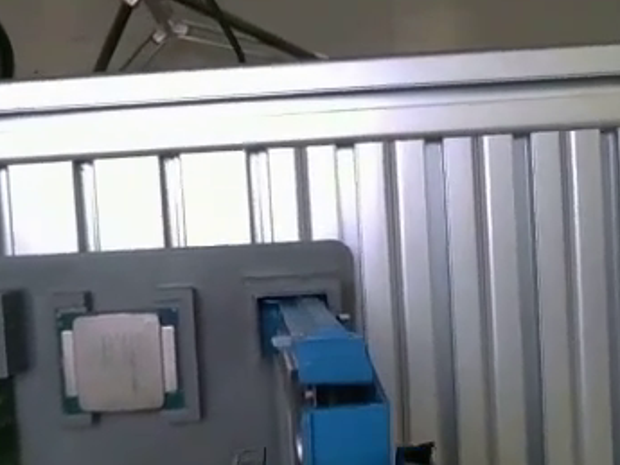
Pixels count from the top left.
### How far away from the viewer does point x=383, y=18 sit?
1141 mm

### Quick one: depth of point x=284, y=263?
311 mm

### How far into the scene is point x=423, y=377, counting from the camera?
322 mm

### how far between point x=284, y=263 and point x=160, y=377
72 mm

### is point x=53, y=243 closer than 200 mm to the camera
no

### How far away from the viewer does point x=518, y=298 sit?
327 mm

### Point x=182, y=175 is how far from the camera?
323 mm

### Quick one: depth of point x=160, y=377?
298 mm

